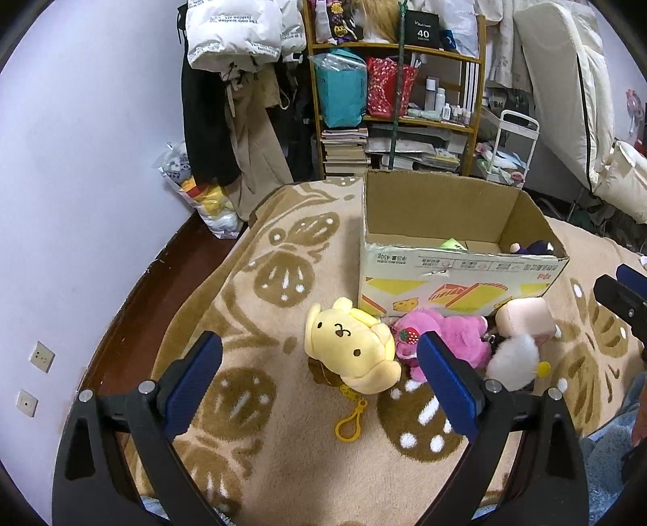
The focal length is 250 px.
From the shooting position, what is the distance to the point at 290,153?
1.034 m

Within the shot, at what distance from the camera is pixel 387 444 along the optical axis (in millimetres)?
186

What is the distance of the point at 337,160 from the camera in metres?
1.025

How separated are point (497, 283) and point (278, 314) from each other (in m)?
0.261

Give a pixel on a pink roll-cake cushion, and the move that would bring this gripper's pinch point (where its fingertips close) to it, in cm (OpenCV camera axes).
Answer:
[526,316], offset (23.1, 2.4, 7.3)

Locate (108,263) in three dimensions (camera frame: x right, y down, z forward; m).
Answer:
(-0.794, -0.002, 0.687)

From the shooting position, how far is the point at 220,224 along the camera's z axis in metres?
1.054

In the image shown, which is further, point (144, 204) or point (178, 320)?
point (144, 204)

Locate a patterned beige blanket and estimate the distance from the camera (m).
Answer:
(263, 445), 0.196 m

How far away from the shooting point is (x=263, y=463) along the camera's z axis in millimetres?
181

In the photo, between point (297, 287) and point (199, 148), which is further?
point (199, 148)

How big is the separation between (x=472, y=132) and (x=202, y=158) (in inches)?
43.04

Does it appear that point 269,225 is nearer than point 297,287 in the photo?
No

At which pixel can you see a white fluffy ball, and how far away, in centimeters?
(514, 360), 16.5 centimeters

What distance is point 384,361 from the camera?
19.6 centimetres

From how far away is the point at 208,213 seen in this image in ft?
3.284

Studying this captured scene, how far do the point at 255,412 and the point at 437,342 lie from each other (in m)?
0.216

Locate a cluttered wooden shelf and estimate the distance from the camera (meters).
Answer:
(396, 101), 0.745 meters

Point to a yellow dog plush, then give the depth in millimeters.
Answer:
(352, 344), 209 millimeters

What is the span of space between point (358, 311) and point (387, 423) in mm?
118

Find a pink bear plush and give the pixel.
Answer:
(449, 336)

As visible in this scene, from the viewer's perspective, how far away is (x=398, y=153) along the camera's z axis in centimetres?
98.4

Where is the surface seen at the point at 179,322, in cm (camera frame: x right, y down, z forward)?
(-23.8, 10.0, 36.8)
